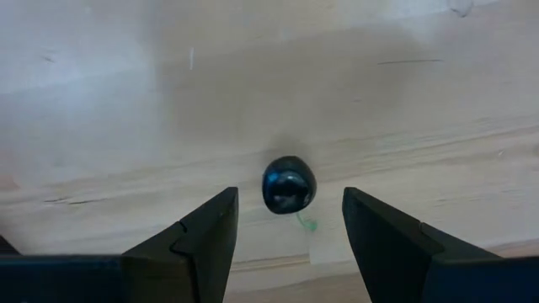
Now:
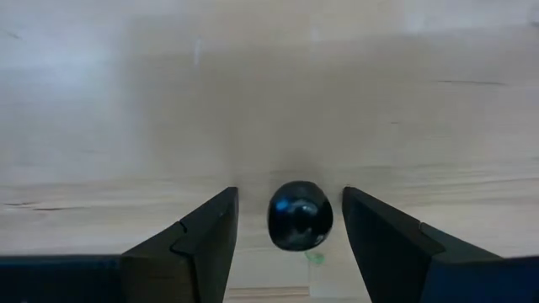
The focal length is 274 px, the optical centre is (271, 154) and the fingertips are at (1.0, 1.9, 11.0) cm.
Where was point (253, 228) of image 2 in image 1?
[252, 204]
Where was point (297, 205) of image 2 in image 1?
[285, 175]
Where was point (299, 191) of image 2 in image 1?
[286, 164]
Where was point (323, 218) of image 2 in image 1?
[308, 184]
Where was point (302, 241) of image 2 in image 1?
[293, 205]
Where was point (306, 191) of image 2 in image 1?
[292, 163]
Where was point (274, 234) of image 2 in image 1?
[270, 203]
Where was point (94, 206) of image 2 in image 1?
[117, 197]
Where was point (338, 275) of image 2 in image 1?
[332, 240]
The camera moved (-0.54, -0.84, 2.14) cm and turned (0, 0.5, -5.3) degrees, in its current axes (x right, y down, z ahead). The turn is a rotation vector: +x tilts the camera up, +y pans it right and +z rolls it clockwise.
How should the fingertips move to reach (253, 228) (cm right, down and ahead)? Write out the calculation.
Match in image 1: (252, 204)
Lens distortion: small
With the camera's turn undone = (252, 204) rotated by (0, -0.5, 5.3) degrees = (245, 202)
Disparity in y = 202 − 228 = -26 px
Pixels from centre = 202 − 154 = 48 px
Depth = (focal length × move down − pixels from centre × move ahead) ÷ disparity = (274 × (-0.84) − 48 × 2.14) ÷ (-26) = (-230.16 − 102.72) ÷ (-26) = -332.88 ÷ (-26) = 12.8 cm
Right of the camera = (x − centre x) × depth ÷ focal length = (253 − 271) × 12.8 ÷ 274 = -0.8 cm
Down from the camera = (y − centre y) × depth ÷ focal length = (228 − 154) × 12.8 ÷ 274 = 3.5 cm
Offset = (right, down, depth) − fingertips = (-0.8, 3.5, 12.8) − (1.0, 1.9, 11.0) = (-1.8, 1.6, 1.8) cm
Between the fingers? no
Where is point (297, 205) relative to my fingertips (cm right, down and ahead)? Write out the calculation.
Match in image 1: (285, 175)
Lens distortion: small
With the camera's turn undone = (285, 175) rotated by (0, -0.5, 5.3) degrees = (281, 176)
Disparity in y = 176 − 205 = -29 px
Pixels from centre = 176 − 154 = 22 px
Depth = (focal length × move down − pixels from centre × move ahead) ÷ disparity = (274 × (-0.84) − 22 × 2.14) ÷ (-29) = (-230.16 − 47.08) ÷ (-29) = -277.24 ÷ (-29) = 9.6 cm
Right of the camera = (x − centre x) × depth ÷ focal length = (297 − 271) × 9.6 ÷ 274 = 0.9 cm
Down from the camera = (y − centre y) × depth ÷ focal length = (205 − 154) × 9.6 ÷ 274 = 1.8 cm
Offset = (right, down, depth) − fingertips = (0.9, 1.8, 9.6) − (1.0, 1.9, 11.0) = (-0.1, -0.1, -1.4) cm
Between the fingers? yes
